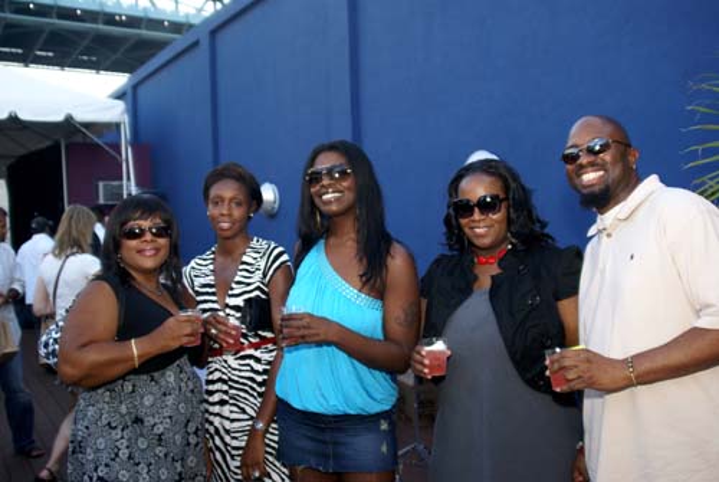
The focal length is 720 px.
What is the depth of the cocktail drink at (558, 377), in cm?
168.0
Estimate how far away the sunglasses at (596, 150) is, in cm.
188.0
